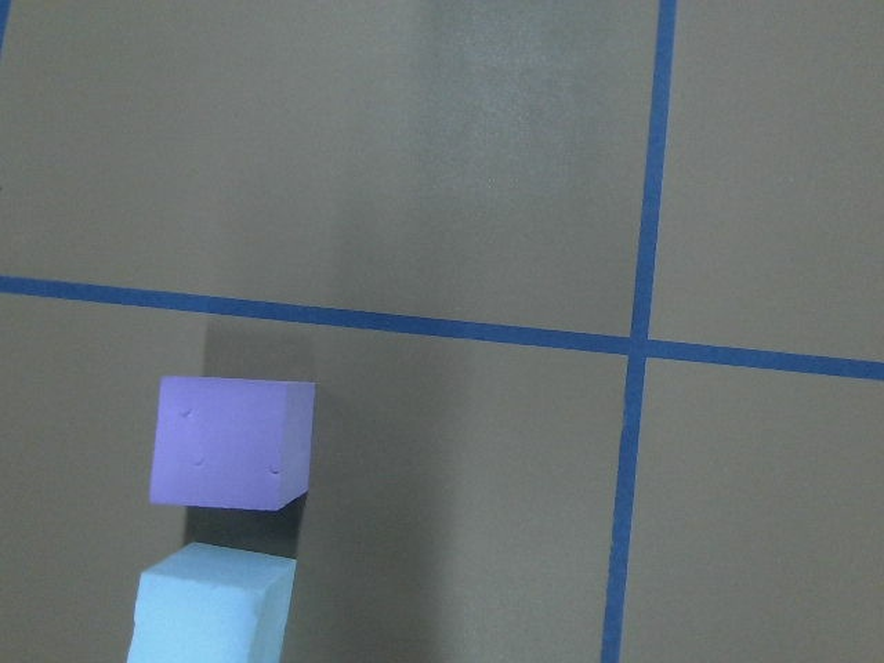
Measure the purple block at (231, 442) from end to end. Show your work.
True span ≈ 7.9 cm
Edge pixels: (156, 439), (310, 447)
Span in the image = √((310 − 156)² + (447 − 439)²) = 154 px
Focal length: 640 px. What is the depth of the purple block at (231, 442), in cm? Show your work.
Depth = focal length × true span / span in the image = 640 × 7.9 / 154 = 32.8 cm
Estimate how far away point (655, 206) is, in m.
0.36
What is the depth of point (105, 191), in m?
0.38
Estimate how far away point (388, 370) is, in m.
0.36
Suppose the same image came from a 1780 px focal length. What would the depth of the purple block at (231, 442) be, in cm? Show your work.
Depth = focal length × true span / span in the image = 1780 × 7.9 / 154 = 91.3 cm
